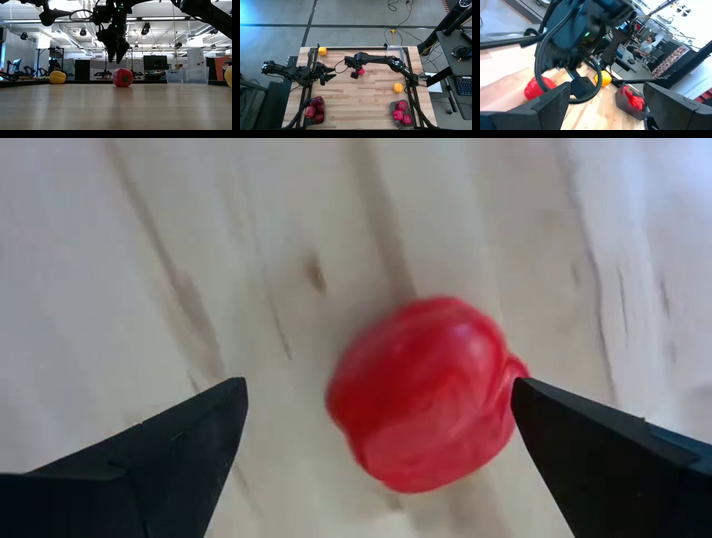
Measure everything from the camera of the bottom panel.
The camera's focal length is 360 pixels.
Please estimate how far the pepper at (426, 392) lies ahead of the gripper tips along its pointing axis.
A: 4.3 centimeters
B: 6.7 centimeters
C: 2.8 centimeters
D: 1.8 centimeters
A
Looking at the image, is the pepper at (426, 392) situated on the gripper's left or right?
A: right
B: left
A
